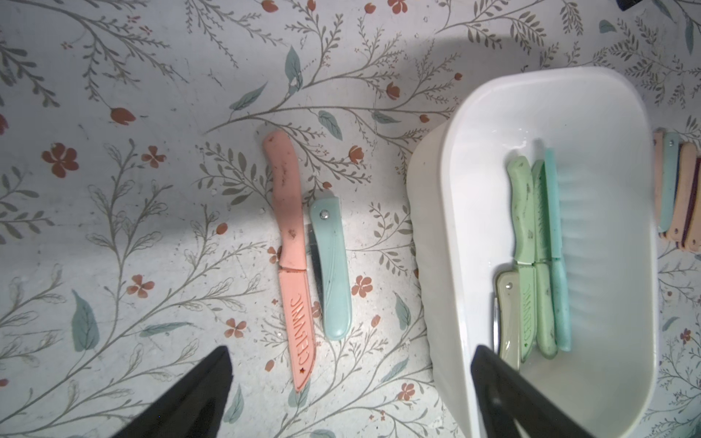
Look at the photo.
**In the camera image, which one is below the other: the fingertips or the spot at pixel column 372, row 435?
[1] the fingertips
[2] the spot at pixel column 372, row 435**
[2]

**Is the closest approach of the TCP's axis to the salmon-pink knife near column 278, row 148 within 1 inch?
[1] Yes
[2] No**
[2]

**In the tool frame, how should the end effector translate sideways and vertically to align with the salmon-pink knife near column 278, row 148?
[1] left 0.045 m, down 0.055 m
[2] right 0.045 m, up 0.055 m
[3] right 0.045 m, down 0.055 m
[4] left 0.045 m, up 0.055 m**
[4]

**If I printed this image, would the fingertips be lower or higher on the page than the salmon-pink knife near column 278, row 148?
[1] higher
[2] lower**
[2]

